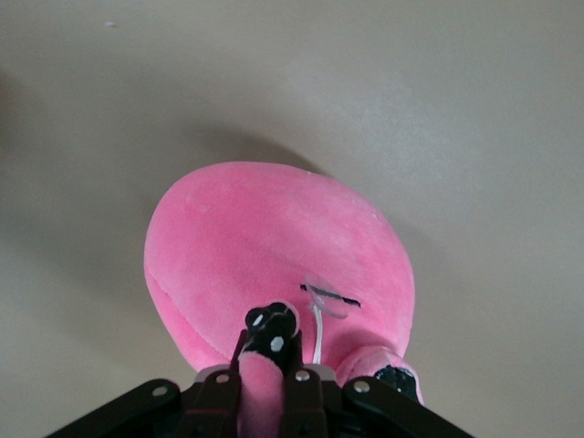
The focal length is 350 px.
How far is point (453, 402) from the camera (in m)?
0.411
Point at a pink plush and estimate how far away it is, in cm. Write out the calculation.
Position in the image: (240, 233)
Edge pixels: (145, 256), (412, 285)
Apparent span = √((412 - 145)² + (285 - 256)²) = 269 px
True span ≈ 15.4 cm
Depth = focal length × true span / apparent span = 350 × 15.4 / 269 = 20.0 cm
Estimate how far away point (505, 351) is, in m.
0.389
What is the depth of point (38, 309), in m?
0.410
